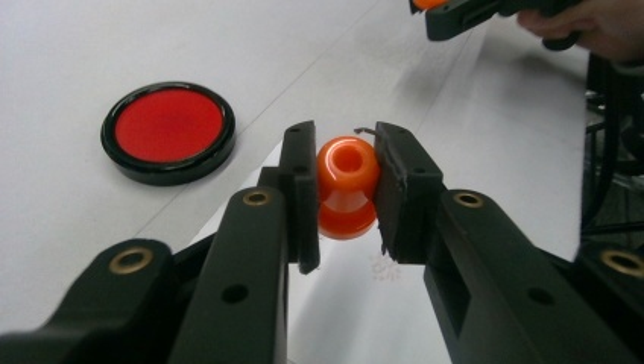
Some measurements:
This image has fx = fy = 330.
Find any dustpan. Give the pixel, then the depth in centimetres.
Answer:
not in view
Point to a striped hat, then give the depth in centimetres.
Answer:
striped hat not visible
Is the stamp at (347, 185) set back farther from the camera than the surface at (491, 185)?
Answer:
no
